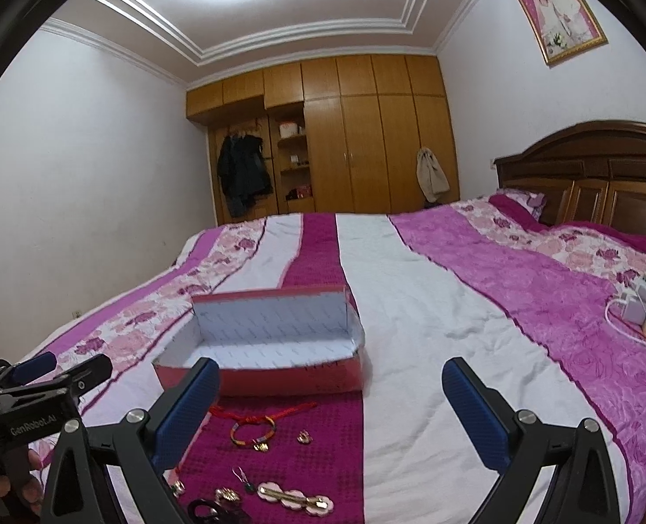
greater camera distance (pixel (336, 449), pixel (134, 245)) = Pixel (134, 245)
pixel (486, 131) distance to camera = 1.84m
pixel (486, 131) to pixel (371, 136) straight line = 1.18m
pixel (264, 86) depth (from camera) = 2.51m
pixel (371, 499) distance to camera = 0.15m
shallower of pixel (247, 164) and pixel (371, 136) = Pixel (371, 136)
